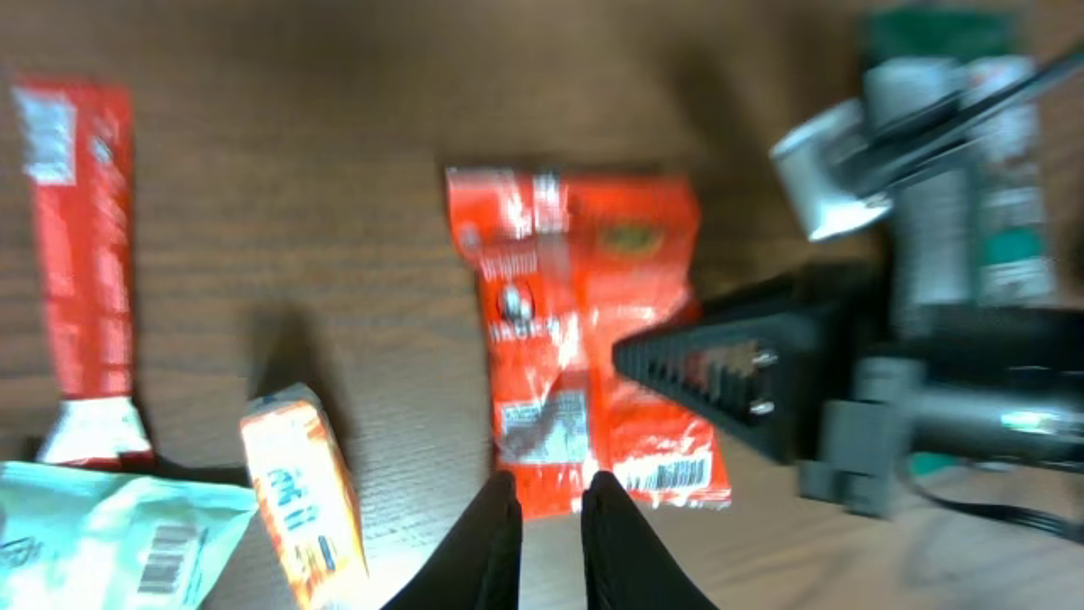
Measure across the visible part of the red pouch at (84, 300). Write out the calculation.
True span ~ 14.9 cm
Edge pixels: (70, 82), (95, 466)
Apparent span = sqrt((95 - 70)**2 + (466 - 82)**2) = 385 px
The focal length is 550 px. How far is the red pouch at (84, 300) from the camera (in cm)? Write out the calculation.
Distance = focal length * true span / apparent span = 550 * 14.9 / 385 = 21.3 cm
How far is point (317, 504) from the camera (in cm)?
19.8
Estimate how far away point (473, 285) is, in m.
0.266
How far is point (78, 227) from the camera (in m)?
0.207
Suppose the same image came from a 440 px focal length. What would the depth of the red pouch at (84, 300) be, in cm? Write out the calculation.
Distance = focal length * true span / apparent span = 440 * 14.9 / 385 = 17.0 cm
